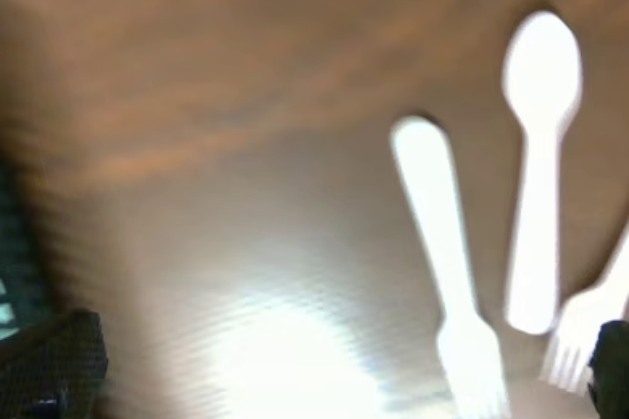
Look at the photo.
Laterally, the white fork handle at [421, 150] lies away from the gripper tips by 3.9 cm to the right.
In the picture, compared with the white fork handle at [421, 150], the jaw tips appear lower.
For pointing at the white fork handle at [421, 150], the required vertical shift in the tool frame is down.
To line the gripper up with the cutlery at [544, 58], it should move 9.8 cm to the right and 1.1 cm up.
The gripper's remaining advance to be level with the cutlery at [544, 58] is 18.5 cm.
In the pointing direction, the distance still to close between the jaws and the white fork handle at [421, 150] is 17.6 cm.
